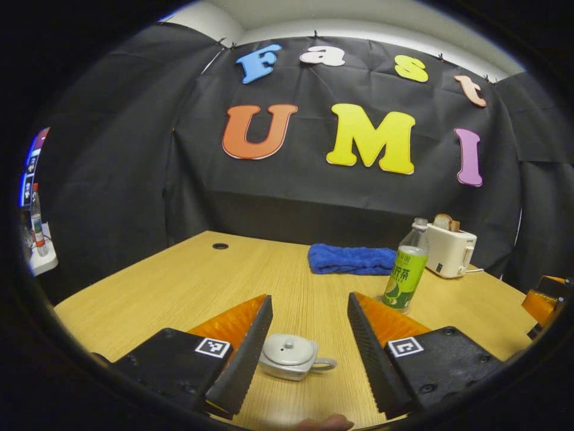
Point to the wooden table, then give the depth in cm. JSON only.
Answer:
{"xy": [177, 287], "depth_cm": 30.8}

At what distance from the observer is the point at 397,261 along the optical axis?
0.877 feet

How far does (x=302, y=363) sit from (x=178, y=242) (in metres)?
0.833

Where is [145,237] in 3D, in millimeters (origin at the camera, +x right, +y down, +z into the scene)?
(-612, 102, 649)

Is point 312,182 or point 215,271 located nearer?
point 215,271

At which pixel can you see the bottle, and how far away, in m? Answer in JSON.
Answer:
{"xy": [405, 275], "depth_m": 0.249}

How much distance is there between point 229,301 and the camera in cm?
29.7

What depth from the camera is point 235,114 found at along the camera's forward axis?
682 mm

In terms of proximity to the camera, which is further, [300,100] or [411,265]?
[300,100]

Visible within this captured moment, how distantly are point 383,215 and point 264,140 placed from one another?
1.752 feet

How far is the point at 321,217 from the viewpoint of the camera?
0.644 metres

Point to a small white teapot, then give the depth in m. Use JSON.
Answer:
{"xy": [291, 357], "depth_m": 0.103}

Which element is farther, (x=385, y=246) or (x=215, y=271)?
(x=385, y=246)

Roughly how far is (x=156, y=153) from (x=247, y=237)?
0.587 m

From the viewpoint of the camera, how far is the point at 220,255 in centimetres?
50.8

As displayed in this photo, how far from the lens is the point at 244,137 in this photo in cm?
67.8

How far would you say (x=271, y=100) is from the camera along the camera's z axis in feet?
2.154

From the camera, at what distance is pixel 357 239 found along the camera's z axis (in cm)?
63.5

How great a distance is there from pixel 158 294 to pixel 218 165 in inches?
22.65

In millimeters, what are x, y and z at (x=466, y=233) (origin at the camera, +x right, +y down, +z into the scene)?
(507, 57, 363)
